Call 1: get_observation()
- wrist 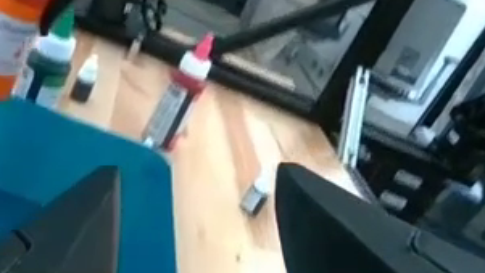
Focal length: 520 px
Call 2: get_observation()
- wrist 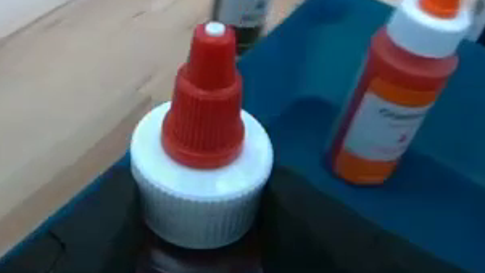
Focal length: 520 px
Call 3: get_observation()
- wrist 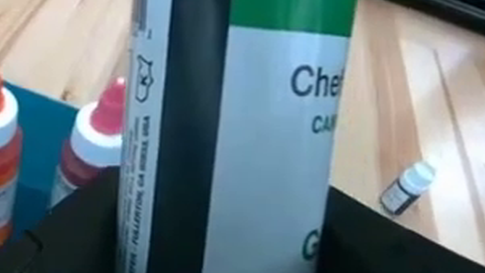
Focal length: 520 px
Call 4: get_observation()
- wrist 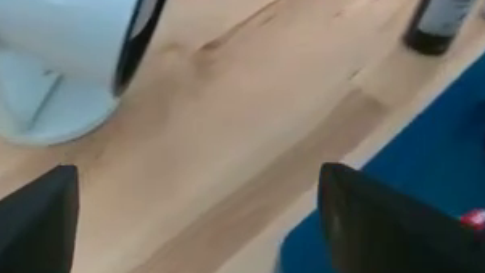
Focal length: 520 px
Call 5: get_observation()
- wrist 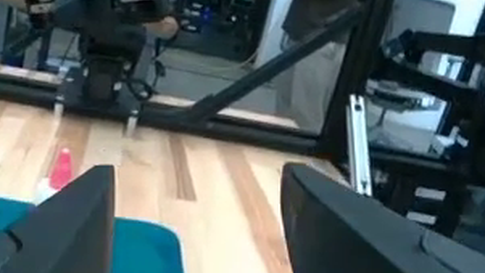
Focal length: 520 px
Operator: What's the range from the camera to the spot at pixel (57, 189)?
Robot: around 12.5 in
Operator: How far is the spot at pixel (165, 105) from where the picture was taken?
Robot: around 32.1 in
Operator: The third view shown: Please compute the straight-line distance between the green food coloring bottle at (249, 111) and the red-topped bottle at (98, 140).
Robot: around 6.2 in
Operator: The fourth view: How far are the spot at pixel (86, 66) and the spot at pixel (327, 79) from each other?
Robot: around 7.6 in
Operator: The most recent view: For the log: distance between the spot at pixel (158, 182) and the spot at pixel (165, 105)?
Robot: around 9.5 in
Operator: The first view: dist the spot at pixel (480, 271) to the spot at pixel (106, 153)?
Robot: around 12.3 in
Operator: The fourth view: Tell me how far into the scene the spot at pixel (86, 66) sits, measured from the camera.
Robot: around 9.7 in
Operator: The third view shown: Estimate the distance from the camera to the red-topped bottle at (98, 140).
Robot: around 8.4 in
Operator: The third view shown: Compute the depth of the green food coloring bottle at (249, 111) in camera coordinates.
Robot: around 2.7 in
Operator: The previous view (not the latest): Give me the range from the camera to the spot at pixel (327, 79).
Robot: around 15.2 in
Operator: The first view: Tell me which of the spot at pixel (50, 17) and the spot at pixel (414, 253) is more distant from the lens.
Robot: the spot at pixel (50, 17)
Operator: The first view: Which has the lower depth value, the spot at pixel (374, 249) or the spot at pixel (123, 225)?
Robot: the spot at pixel (374, 249)
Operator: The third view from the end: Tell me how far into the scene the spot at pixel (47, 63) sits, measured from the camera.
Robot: around 14.4 in
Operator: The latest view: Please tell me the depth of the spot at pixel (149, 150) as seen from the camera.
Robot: around 26.8 in
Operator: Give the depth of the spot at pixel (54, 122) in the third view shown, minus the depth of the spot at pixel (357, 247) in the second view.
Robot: 7.4 in
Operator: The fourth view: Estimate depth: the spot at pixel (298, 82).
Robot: around 15.0 in
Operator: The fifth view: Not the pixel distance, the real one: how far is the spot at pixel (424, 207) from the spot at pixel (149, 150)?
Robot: around 19.1 in
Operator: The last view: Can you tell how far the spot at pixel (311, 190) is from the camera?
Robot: around 3.7 in
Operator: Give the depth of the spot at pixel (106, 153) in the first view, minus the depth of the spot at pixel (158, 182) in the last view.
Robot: -9.6 in
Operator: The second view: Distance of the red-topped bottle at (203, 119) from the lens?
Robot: around 3.5 in
